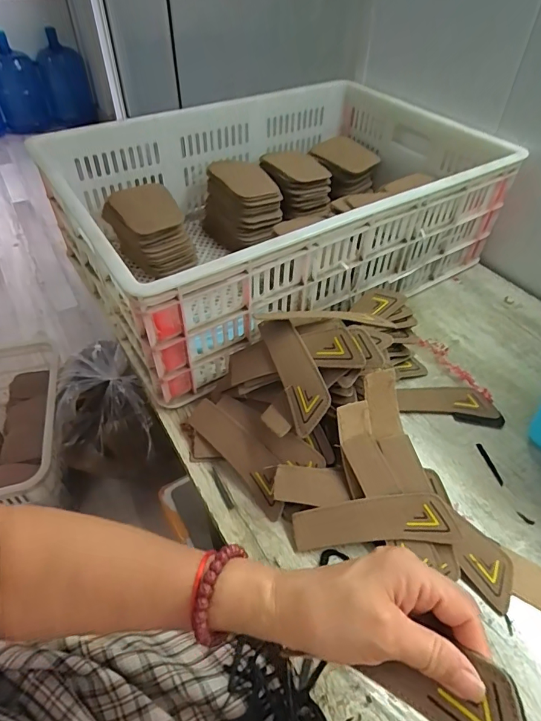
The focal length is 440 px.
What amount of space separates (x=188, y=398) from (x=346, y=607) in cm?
35.7

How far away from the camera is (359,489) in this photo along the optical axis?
1.434 feet

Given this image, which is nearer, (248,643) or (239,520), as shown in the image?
(248,643)

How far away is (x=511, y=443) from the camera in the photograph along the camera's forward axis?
51.7cm

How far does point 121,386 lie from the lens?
0.974 metres

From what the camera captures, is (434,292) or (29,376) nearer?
(434,292)

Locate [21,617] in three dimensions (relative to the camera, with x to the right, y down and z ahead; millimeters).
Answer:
(-154, 160, 271)

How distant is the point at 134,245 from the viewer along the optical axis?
0.690 m

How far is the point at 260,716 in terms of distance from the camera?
345 millimetres

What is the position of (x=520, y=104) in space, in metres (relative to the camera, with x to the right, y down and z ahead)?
(0.380, -0.389, 0.672)

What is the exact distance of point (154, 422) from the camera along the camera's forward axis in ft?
3.006

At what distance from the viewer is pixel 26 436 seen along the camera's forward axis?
1.077 meters

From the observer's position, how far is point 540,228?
74.8cm

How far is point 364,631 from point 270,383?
285 mm

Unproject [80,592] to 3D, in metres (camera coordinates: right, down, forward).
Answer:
(-0.116, 0.141, 0.266)

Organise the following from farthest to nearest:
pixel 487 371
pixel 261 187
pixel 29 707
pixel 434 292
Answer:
pixel 261 187
pixel 434 292
pixel 487 371
pixel 29 707

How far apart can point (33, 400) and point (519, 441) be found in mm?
1117

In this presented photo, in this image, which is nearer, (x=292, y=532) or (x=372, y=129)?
(x=292, y=532)

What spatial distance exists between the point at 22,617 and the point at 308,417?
0.273m

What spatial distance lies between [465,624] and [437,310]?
53.5cm

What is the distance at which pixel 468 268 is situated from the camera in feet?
2.576

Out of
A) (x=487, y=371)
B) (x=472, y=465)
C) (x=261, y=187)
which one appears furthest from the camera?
(x=261, y=187)

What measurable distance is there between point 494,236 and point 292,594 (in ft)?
2.376
